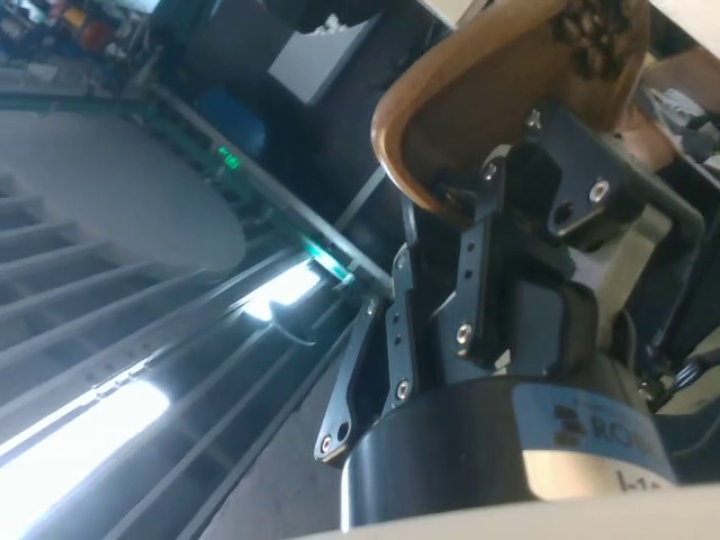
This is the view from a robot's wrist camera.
| the spot at (x=158, y=413) camera range | 2.38 metres |
| the spot at (x=91, y=28) camera range | 3.85 metres |
| the spot at (x=335, y=285) camera range | 4.25 metres |
